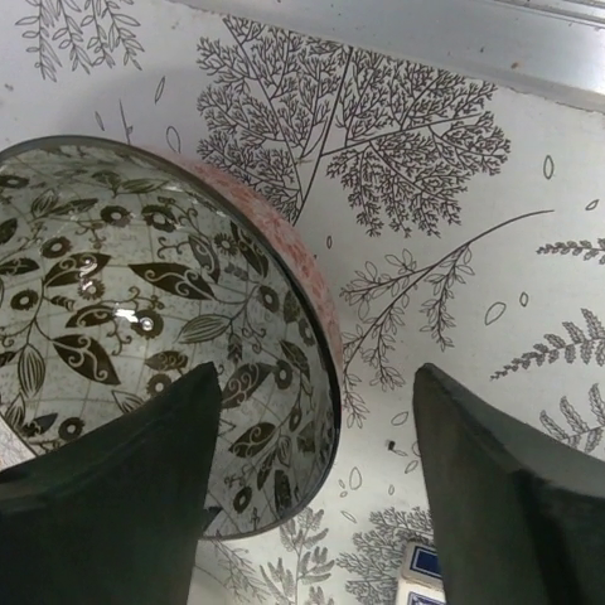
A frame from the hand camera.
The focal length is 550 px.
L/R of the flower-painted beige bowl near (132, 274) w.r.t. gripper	Left.
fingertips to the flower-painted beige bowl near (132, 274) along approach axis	4.3 centimeters.
